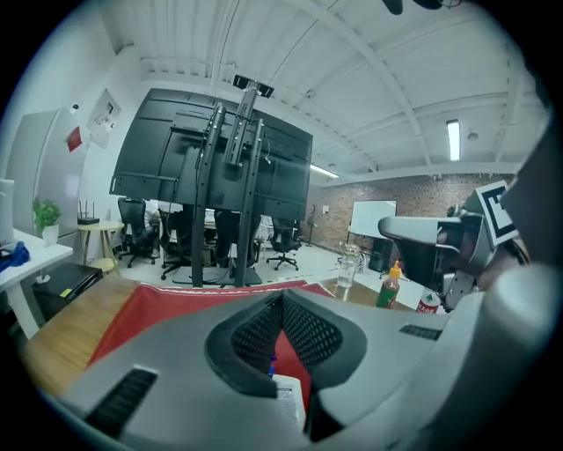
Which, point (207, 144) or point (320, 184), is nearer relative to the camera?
point (207, 144)

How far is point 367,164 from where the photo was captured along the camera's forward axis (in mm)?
3738

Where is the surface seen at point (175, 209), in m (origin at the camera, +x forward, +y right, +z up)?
(1.598, -1.475, 0.221)

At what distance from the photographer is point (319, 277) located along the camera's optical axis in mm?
2668

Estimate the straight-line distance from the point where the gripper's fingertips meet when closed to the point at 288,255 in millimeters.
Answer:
3518

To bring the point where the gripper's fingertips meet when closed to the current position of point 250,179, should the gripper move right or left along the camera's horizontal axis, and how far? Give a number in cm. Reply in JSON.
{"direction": "left", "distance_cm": 17.1}

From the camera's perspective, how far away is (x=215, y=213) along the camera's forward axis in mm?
1659

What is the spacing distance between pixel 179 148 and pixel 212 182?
0.317 m

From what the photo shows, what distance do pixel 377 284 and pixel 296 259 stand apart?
2163mm

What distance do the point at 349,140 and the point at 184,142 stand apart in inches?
156.30

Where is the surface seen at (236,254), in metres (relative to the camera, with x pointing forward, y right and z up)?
(1.680, -0.574, -0.385)

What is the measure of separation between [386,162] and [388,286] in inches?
203.37

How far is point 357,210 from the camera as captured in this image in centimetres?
409.2

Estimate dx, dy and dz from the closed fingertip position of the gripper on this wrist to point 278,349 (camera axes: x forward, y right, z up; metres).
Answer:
(0.125, -0.011, -0.226)

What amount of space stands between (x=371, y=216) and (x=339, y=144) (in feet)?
7.558

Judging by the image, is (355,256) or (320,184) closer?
(355,256)

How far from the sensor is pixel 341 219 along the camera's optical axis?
5.250m

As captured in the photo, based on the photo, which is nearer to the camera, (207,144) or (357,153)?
(207,144)

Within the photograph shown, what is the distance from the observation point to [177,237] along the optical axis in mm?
1702

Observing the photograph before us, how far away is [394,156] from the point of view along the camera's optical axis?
309.9 cm

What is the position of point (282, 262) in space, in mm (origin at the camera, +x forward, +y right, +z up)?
(3278, 72, -962)

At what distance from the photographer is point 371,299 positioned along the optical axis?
18.29 inches

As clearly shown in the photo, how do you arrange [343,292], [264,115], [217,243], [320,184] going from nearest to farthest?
1. [343,292]
2. [264,115]
3. [217,243]
4. [320,184]

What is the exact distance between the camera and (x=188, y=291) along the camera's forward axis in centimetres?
37.7

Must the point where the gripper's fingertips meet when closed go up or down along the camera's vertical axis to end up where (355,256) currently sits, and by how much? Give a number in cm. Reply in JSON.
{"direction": "down", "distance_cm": 10.1}

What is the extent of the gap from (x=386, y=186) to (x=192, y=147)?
5.331 metres

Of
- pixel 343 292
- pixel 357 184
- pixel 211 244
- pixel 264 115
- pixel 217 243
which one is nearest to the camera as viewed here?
pixel 343 292
